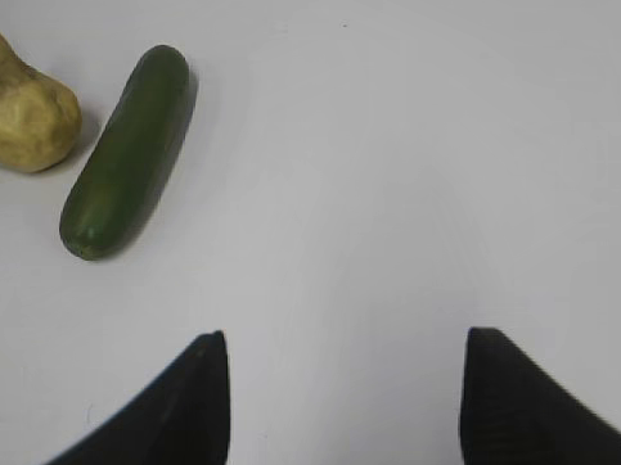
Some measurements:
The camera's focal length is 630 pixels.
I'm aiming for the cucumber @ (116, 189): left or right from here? My answer: left.
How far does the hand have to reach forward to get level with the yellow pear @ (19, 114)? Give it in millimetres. 292 millimetres in the pointing direction.
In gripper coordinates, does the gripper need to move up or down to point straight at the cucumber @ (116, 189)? The gripper should go down.
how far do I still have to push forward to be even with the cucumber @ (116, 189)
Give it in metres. Approximately 0.261 metres.
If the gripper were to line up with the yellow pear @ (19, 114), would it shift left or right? That's left.
